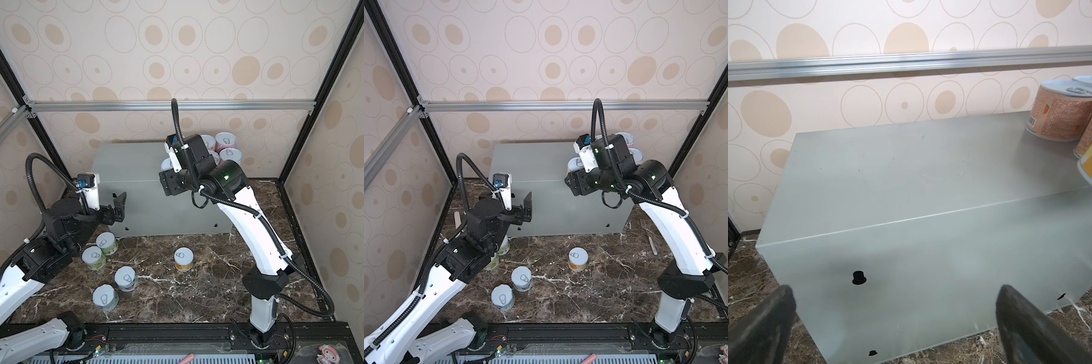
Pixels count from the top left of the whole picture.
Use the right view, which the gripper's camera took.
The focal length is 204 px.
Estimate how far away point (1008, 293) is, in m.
0.087
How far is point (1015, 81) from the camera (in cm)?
55.0
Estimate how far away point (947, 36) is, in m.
0.460
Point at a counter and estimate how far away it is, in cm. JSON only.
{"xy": [920, 170], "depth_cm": 24.1}
